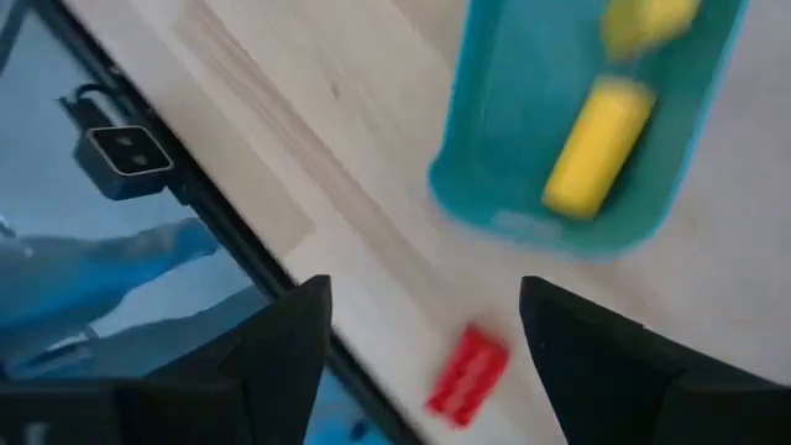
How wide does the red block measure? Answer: 1.3 in
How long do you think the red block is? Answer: 2.4 in
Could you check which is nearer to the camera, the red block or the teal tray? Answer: the teal tray
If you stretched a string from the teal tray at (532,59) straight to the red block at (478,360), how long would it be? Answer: 7.2 in
